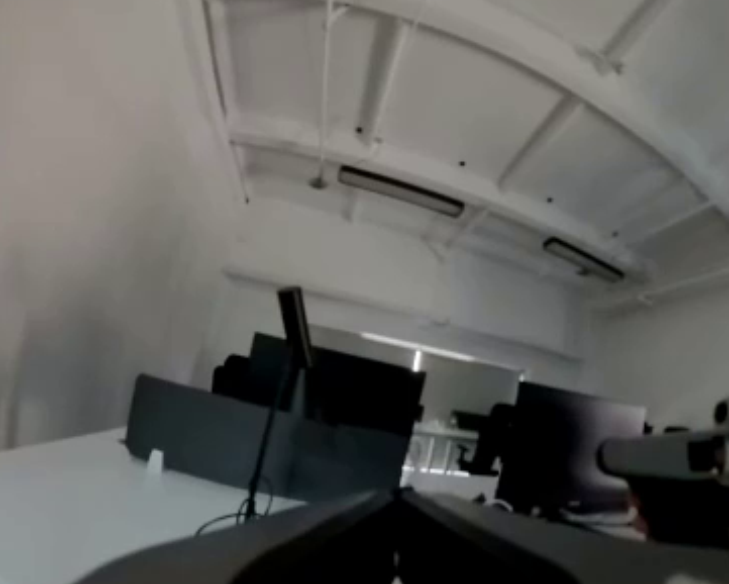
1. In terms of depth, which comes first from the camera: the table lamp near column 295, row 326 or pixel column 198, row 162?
table lamp near column 295, row 326
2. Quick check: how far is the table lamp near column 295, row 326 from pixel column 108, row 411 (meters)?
2.07
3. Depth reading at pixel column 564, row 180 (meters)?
2.84
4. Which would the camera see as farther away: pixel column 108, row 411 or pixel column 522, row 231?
pixel column 522, row 231
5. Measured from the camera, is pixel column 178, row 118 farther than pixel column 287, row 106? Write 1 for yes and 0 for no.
0
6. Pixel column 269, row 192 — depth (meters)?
4.05
